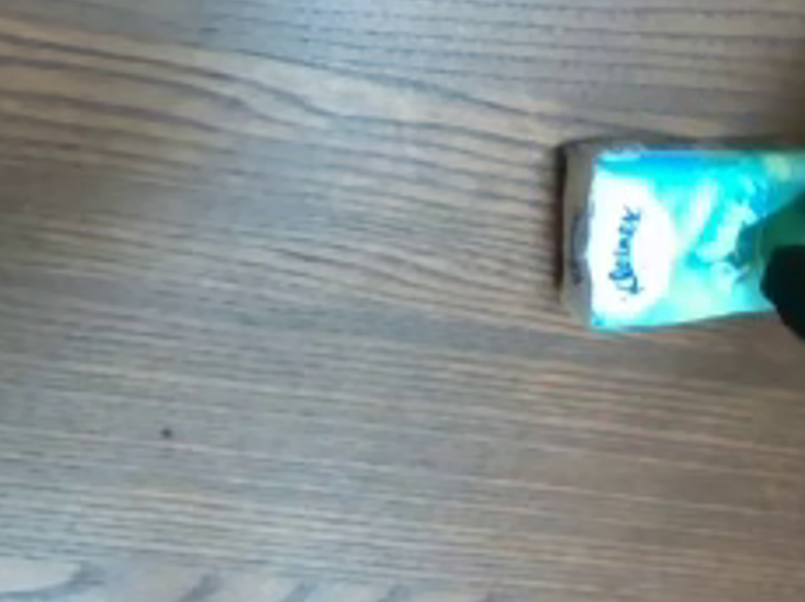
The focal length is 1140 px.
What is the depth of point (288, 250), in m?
0.342
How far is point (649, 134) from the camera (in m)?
0.352
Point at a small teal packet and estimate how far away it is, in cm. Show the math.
Position in the image: (680, 218)
Opposite edges: (694, 148), (694, 320)
Span in pixels = 320 - 148 = 172 px
Real span ≈ 5.0 cm
Depth = focal length · real span / span in pixels = 1140 · 5.0 / 172 = 33.1 cm
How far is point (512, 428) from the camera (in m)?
0.364
